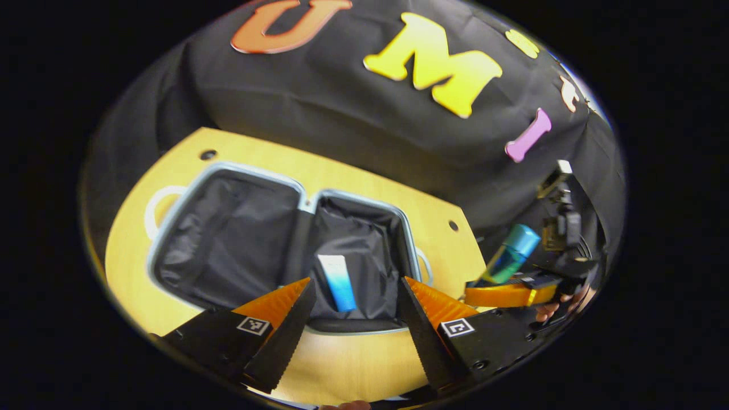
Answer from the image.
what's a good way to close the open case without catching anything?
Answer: make sure everything is tucked below the rim, then fold one half over slowly while keeping fingers clear of the hinge.
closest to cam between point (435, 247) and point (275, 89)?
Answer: point (275, 89)
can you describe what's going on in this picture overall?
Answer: an open case with a dark lining sits on a light wood table, with a blue and white item inside it. two dark gripper fingers with orange parts reach in from the bottom, and another gripper on the right is by a blue-green object. behind the table there's a black cloth backdrop with big colorful letters on it.
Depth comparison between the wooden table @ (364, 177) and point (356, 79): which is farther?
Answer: wooden table @ (364, 177)
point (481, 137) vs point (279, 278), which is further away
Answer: point (481, 137)
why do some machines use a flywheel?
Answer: a flywheel stores rotational energy, which helps keep the machine's speed steady.
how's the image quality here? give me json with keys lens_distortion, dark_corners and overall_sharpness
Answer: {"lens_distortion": "strong fisheye", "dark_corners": true, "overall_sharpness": "somewhat soft"}
